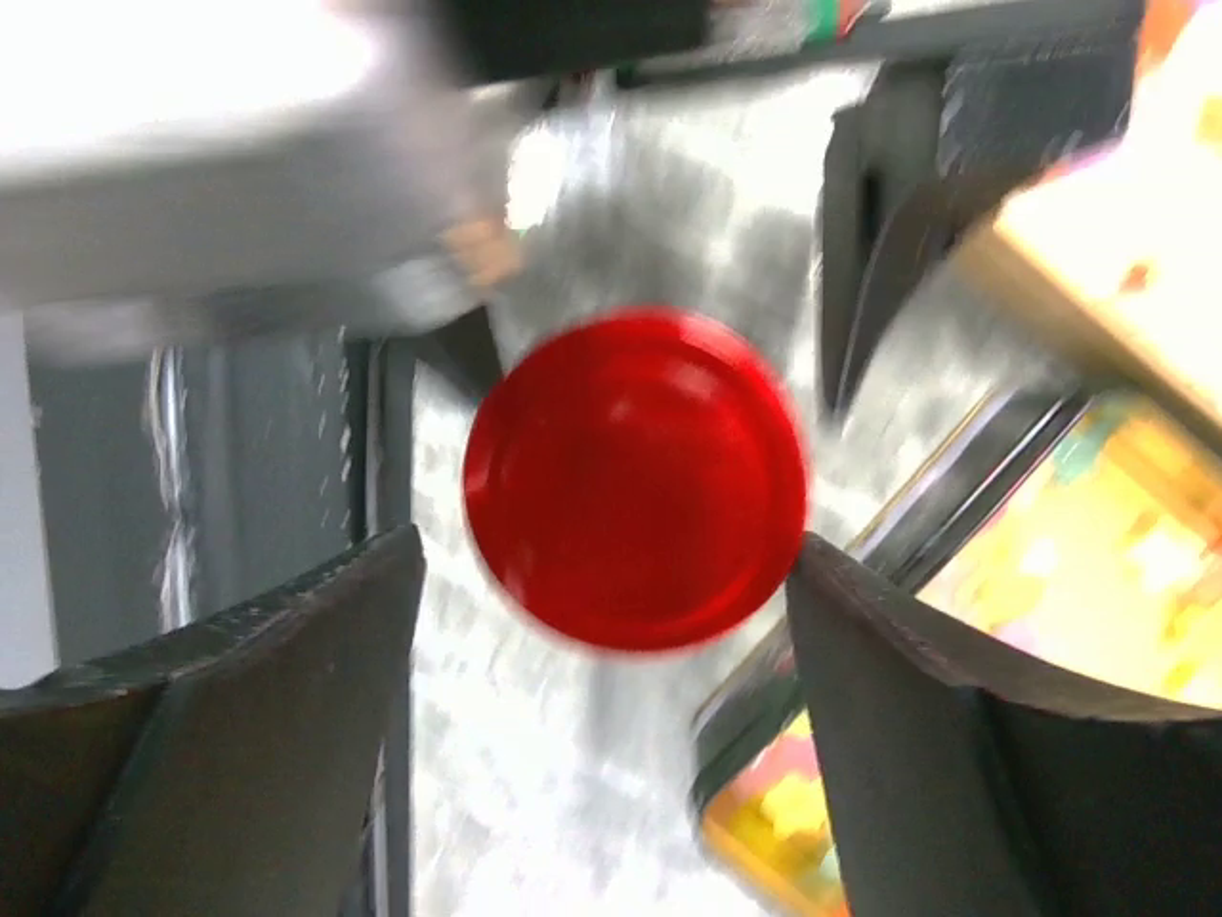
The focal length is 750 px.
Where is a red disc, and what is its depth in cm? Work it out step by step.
Location: (634, 469)
Edges: (474, 539), (796, 431)
Span in pixels = sqrt((796 - 474)^2 + (539 - 431)^2) = 340 px
True span: about 6.1 cm
Distance from the camera = focal length * true span / span in pixels = 750 * 6.1 / 340 = 13.5 cm
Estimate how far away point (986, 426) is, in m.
0.228
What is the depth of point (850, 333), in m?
0.165
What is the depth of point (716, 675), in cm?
26.2
